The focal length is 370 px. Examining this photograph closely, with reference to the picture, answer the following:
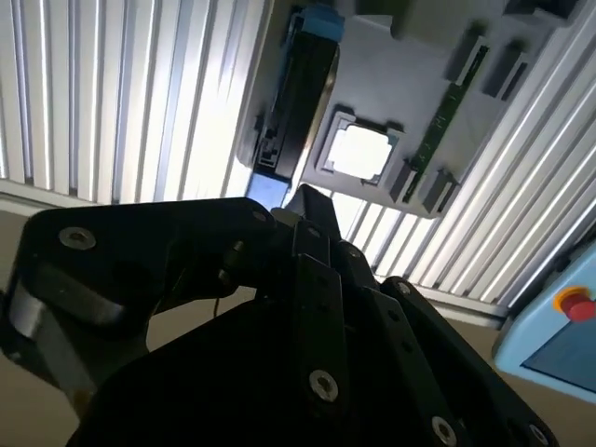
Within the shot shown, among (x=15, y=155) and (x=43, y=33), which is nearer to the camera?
(x=43, y=33)

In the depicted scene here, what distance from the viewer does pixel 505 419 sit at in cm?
7.9

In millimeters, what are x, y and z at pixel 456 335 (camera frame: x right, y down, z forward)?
(45, 32, 104)

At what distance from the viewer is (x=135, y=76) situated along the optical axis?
296 mm

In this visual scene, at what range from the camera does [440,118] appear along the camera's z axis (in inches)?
11.87

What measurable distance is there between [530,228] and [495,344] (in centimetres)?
15.4

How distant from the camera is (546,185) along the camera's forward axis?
0.355 metres

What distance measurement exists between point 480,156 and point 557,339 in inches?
9.89

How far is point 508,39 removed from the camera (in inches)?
11.03

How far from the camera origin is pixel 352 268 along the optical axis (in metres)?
0.114

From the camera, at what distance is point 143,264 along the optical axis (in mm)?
75

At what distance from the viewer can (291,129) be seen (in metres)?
0.171

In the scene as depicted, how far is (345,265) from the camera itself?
11.6 centimetres

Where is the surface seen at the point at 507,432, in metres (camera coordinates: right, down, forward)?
(0.044, 0.044, 0.076)

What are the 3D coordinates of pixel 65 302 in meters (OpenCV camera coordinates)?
(-0.042, 0.014, 0.065)

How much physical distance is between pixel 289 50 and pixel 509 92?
0.210 metres

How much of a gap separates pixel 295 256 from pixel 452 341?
0.049 m

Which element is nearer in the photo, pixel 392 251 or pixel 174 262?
pixel 174 262

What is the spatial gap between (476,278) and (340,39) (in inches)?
13.85

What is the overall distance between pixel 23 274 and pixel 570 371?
0.575 m

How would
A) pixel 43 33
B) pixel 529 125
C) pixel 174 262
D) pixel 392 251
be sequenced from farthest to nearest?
pixel 392 251 > pixel 529 125 > pixel 43 33 > pixel 174 262

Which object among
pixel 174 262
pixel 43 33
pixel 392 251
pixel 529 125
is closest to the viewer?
pixel 174 262
